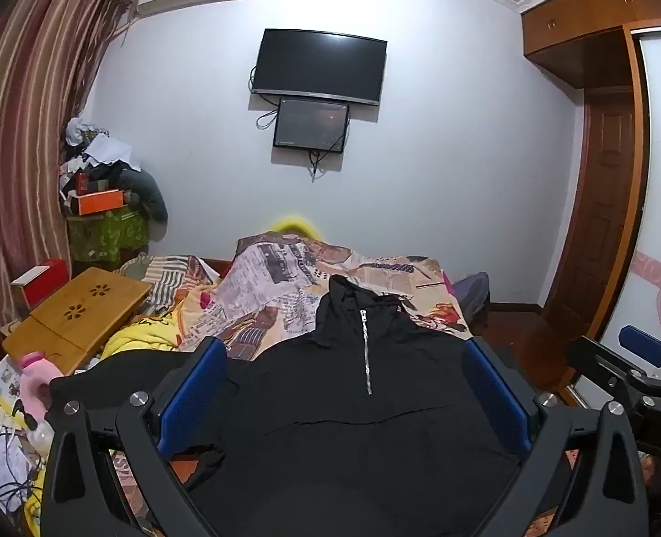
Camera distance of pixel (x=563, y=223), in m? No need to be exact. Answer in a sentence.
Seen from the camera, pixel (x=563, y=223) lies at a depth of 1.7m.

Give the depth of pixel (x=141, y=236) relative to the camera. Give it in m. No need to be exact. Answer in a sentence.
The camera is separated from pixel (x=141, y=236) by 1.5m.

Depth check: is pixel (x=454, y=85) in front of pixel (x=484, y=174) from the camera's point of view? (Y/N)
Y

